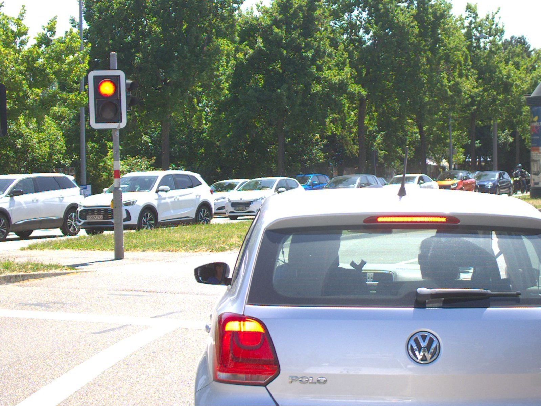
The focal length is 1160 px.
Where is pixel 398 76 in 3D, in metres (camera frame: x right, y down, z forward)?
(6.99, -6.87, 63.20)

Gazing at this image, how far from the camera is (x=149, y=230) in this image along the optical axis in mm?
26711

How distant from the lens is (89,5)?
152 ft

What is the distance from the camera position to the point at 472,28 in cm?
7216

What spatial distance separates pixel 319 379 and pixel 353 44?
60.5 metres

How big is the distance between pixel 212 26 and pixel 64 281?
31044mm

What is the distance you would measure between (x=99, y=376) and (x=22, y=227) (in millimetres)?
19908

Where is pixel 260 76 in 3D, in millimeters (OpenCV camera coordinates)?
(-480, -5857, 54055)

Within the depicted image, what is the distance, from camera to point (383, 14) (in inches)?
2403

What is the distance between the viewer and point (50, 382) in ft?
28.2

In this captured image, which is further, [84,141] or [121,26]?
[84,141]

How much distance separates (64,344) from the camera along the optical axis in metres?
10.5

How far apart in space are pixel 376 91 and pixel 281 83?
5.13 metres

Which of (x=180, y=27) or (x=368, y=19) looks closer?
(x=180, y=27)

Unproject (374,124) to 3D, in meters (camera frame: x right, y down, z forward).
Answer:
(6.21, -4.66, 69.13)

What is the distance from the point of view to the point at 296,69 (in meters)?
55.4

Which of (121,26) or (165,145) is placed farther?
(165,145)

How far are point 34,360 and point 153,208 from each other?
1869 cm

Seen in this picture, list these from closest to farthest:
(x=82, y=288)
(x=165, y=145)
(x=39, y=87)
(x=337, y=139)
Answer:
(x=82, y=288) < (x=39, y=87) < (x=165, y=145) < (x=337, y=139)

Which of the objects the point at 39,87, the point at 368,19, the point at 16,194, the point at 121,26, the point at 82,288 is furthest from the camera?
the point at 368,19

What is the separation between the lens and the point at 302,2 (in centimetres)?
5412

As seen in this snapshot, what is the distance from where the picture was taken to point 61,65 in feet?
126

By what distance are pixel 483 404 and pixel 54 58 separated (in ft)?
122
